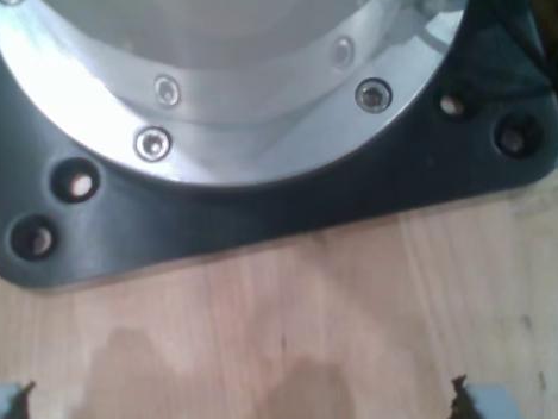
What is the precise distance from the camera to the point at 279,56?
14.8 centimetres

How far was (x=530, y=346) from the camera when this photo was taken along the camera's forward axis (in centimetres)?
17.8

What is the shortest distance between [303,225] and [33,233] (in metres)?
0.068

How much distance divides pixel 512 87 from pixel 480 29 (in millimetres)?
17

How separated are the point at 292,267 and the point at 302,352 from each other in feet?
0.069

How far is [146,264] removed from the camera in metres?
0.179

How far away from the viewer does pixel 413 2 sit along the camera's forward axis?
0.172m

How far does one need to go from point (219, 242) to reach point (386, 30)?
0.211ft

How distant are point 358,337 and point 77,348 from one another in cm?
6.9

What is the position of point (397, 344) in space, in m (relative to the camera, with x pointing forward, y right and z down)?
(0.179, 0.029, 0.033)

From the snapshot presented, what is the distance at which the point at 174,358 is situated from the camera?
7.04 inches

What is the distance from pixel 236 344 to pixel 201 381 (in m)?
0.012

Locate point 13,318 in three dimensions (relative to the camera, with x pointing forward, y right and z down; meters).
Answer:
(0.181, -0.066, 0.027)

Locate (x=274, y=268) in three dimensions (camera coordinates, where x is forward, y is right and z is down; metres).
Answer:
(0.182, -0.001, 0.015)

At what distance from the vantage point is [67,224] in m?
0.180

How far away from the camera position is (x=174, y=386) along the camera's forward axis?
0.583ft

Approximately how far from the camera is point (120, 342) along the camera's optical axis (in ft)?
0.589

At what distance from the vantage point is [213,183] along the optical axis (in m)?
0.170
